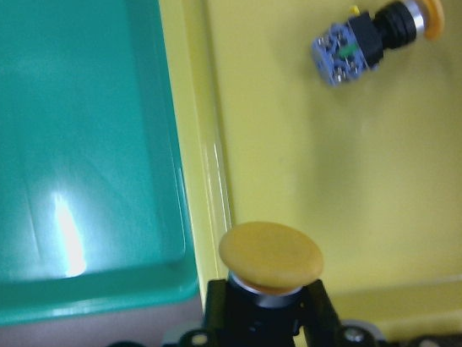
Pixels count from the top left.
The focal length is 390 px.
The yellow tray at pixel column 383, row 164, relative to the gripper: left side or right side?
right
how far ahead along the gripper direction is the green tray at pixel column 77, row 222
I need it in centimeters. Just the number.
12.2
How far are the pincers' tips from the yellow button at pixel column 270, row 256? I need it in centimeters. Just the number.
2.5
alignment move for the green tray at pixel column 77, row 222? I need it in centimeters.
left 12.6 and up 0.1
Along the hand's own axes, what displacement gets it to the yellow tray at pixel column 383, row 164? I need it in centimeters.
right 9.3, up 4.3 and forward 12.6
